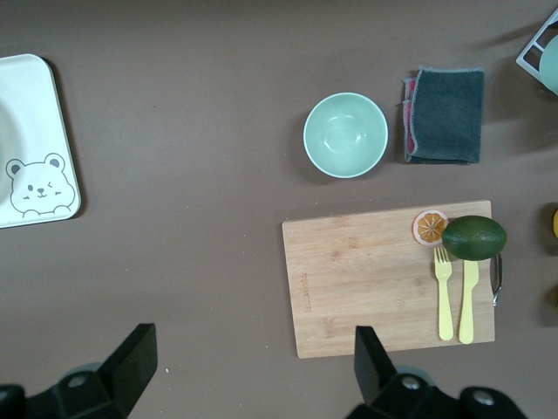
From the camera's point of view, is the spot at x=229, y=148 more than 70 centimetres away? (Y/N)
N.
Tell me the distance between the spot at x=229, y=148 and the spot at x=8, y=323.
51.6 centimetres.
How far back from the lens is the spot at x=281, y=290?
57.5 centimetres.
